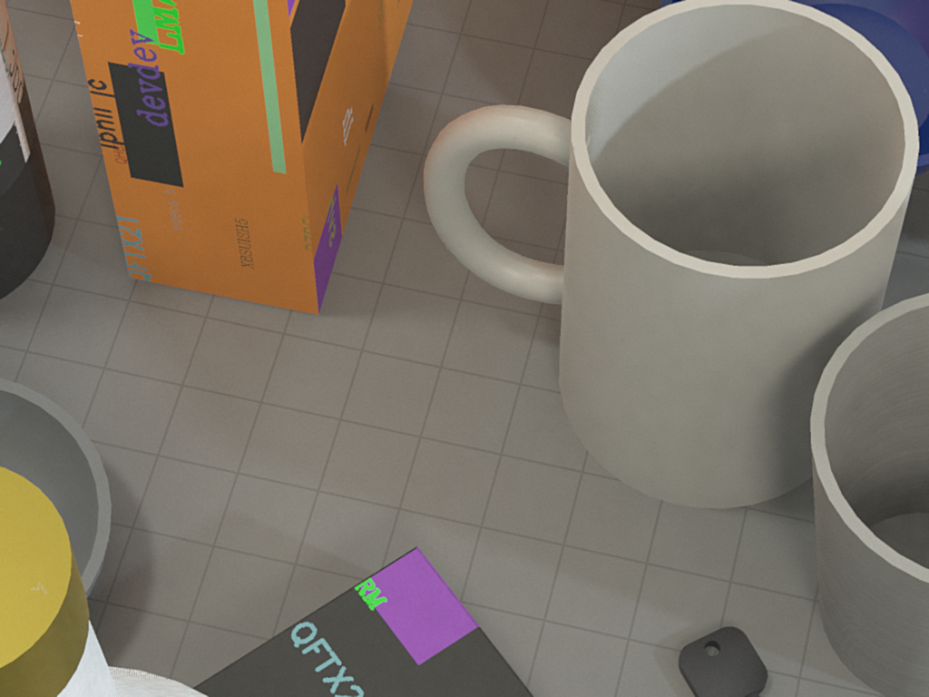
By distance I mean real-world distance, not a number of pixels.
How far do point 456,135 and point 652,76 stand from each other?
0.159ft

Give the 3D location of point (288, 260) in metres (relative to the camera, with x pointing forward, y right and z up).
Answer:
(0.670, -0.045, 0.022)

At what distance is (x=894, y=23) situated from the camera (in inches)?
28.86

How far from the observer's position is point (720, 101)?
0.64 metres

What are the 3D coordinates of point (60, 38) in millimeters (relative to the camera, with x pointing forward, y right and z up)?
(737, -112, 86)

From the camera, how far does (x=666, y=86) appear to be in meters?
0.63

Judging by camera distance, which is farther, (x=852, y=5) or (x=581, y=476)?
(x=852, y=5)

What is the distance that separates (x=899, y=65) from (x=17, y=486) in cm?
44.6

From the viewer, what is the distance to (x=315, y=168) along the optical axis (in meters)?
0.65

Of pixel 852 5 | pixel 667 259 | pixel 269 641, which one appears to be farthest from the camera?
pixel 852 5

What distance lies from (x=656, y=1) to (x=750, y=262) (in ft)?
0.30

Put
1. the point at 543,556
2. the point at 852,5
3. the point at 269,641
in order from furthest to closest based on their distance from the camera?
1. the point at 852,5
2. the point at 543,556
3. the point at 269,641

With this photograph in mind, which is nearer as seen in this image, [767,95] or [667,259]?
[667,259]

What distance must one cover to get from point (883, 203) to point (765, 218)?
0.06m

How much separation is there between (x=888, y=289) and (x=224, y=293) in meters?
0.17

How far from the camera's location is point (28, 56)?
0.73 m

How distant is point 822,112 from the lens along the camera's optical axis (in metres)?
0.63

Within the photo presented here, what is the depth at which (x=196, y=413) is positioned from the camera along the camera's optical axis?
2.218 ft

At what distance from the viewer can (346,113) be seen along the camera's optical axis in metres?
0.67

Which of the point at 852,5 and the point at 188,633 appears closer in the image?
the point at 188,633

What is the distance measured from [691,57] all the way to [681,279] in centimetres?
7.1

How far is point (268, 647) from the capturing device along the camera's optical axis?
0.61 metres

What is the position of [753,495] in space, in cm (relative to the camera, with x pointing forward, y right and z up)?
(65.7, 7.2, -3.6)
